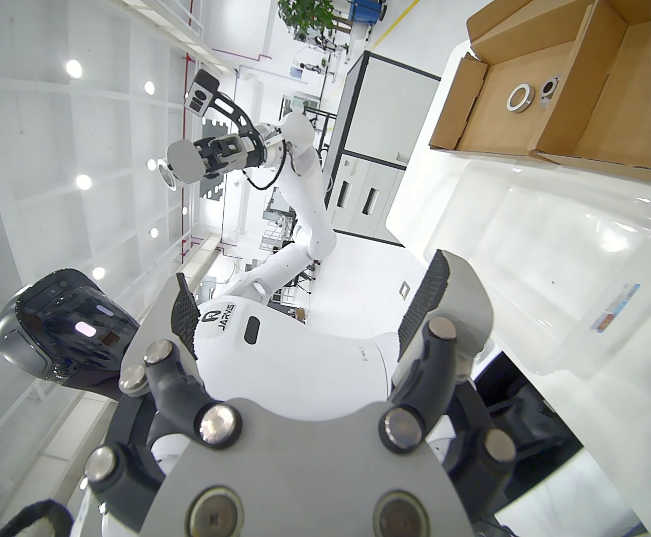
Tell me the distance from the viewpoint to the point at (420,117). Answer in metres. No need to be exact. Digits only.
0.99
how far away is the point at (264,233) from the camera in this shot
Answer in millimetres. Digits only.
6403
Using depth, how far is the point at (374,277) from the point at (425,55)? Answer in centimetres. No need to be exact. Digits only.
235
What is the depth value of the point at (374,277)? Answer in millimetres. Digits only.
2936
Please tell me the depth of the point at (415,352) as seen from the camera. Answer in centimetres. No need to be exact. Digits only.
7
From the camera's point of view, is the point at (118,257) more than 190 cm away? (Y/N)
Y
